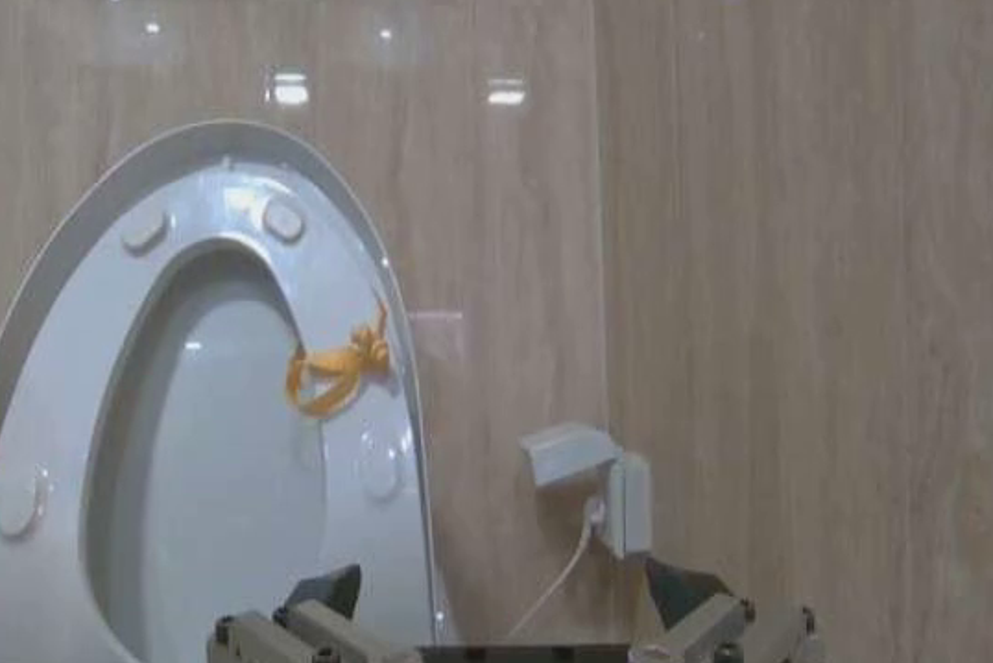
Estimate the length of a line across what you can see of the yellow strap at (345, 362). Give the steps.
Real span ≈ 9.6 cm
Edge pixels: (287, 396), (384, 340)
Apparent span = sqrt((384 - 287)^2 + (396 - 340)^2) = 112 px
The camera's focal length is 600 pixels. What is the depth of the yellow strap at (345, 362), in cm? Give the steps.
Distance = focal length * real span / apparent span = 600 * 9.6 / 112 = 51.4 cm
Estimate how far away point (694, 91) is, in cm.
59.7
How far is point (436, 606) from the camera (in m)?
0.473
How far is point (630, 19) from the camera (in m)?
0.754
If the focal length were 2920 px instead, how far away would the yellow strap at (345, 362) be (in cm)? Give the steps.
Distance = focal length * real span / apparent span = 2920 * 9.6 / 112 = 250.3 cm
